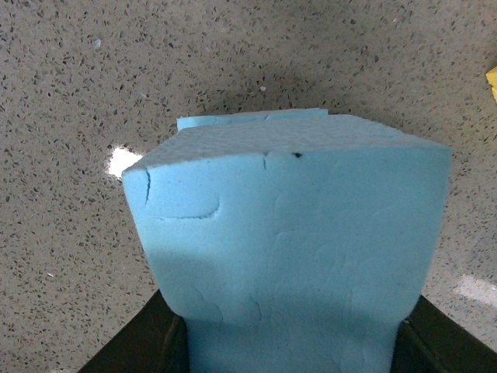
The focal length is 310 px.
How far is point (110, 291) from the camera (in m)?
0.195
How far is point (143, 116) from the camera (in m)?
0.173
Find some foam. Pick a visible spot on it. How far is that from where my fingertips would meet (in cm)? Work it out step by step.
Where the fingertips would meet: pixel (279, 247), depth ≈ 10.2 cm
Foam: pixel (295, 249), depth ≈ 6.0 cm
Forward = object depth - fingertip depth = 6.0 - 10.2 = -4.2 cm
Right of the fingertips ≈ -0.1 cm
Down from the fingertips ≈ -0.7 cm
Straight-line distance = sqrt(forward^2 + right^2 + down^2) = sqrt((-4.2)^2 + (-0.1)^2 + (-0.7)^2) = 4.3 cm
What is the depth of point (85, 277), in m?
0.192
